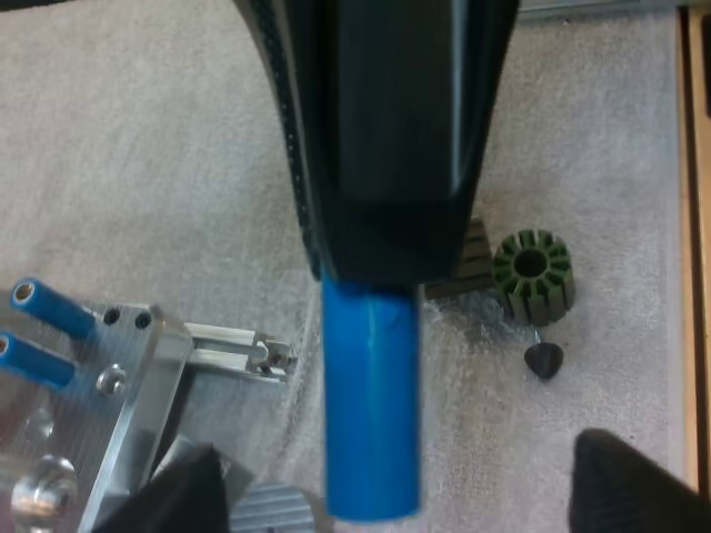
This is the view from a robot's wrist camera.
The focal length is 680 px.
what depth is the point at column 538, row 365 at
35.4 centimetres
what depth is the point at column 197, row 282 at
45.9 centimetres
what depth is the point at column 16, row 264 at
51.5 centimetres
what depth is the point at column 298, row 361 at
40.9 centimetres
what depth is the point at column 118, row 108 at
55.7 centimetres
